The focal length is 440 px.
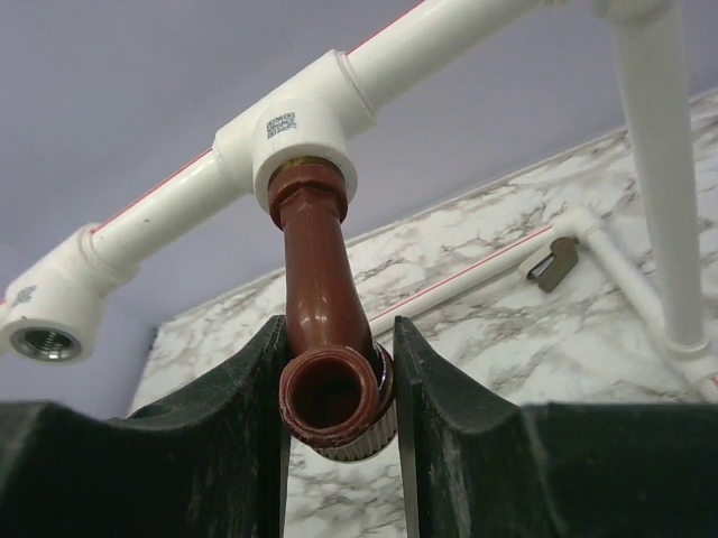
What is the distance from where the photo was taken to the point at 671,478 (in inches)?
1.22

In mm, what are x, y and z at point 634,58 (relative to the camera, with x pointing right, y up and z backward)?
(110, 87, -176)

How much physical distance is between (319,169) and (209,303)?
2.655ft

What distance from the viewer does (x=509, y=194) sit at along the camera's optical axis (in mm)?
622

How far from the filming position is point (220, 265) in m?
0.820

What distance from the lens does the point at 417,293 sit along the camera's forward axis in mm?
602

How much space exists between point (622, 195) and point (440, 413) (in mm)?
553

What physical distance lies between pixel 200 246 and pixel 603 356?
0.645 meters

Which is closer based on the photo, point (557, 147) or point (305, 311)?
point (305, 311)

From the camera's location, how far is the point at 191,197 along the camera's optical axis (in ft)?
0.617

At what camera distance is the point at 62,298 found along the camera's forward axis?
0.635 feet

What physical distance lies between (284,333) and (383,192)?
0.578 metres

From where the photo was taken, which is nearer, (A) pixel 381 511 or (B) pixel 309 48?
(A) pixel 381 511

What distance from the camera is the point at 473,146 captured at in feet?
2.025

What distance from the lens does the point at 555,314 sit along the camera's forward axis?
1.571 ft

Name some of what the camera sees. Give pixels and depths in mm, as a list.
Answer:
- dark reddish-brown faucet (320,270): 120 mm
- white T-fitting (294,128): 147 mm

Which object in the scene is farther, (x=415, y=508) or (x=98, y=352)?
(x=98, y=352)

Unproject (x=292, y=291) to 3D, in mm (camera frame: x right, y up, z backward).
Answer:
(-19, -5, -120)
